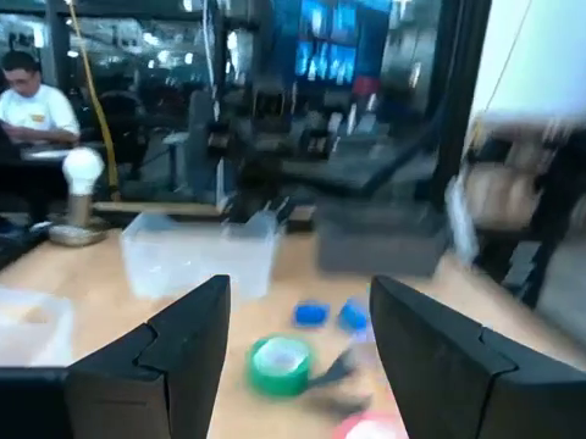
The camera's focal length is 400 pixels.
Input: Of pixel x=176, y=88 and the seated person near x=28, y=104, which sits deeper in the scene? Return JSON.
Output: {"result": "pixel x=176, y=88"}
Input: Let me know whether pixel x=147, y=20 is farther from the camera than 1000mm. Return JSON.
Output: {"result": true}
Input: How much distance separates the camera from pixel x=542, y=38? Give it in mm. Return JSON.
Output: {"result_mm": 2671}
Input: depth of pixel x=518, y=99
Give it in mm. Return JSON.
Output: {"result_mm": 2892}
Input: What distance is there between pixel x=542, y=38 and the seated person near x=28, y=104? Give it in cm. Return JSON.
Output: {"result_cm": 320}
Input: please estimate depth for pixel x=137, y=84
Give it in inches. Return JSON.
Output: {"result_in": 120}
